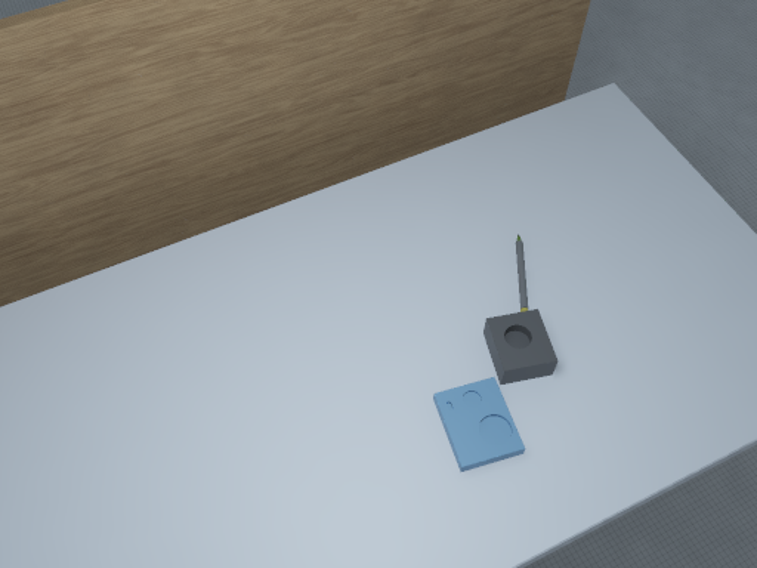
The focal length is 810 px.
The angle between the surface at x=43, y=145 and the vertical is 0°.
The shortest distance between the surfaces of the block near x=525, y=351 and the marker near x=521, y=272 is 0.7 centimeters.
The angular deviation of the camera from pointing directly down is 34°.
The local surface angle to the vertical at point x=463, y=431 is 90°.
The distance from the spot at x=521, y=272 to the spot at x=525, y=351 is 15.0 centimeters.
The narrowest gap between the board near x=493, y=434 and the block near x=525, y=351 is 0.8 centimeters.
